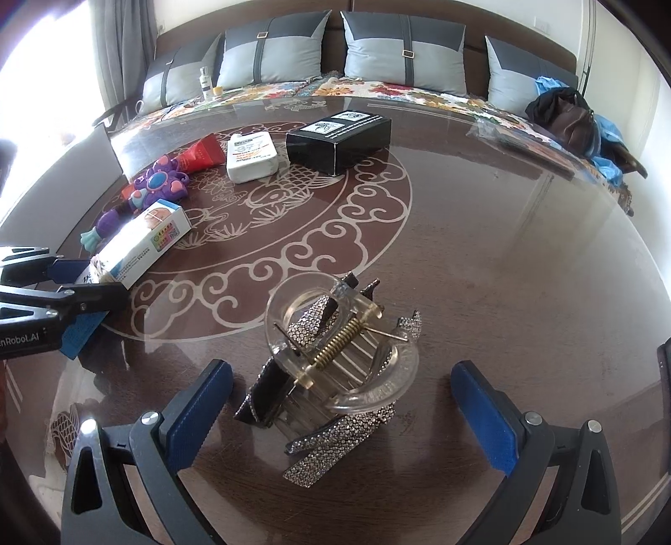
Prompt: depth from camera for the spot at pixel (466, 288)
(in metres) Use a full sentence.
Response: Relative to the camera, the spot at pixel (466, 288) sits at a depth of 0.141 m.

Prompt: Is the spot at pixel (453, 407) less than 0.2 m away from where the picture was taken? (yes/no)
Response: Yes

Prompt: Do you have the rhinestone bow in sight? (yes/no)
Response: Yes

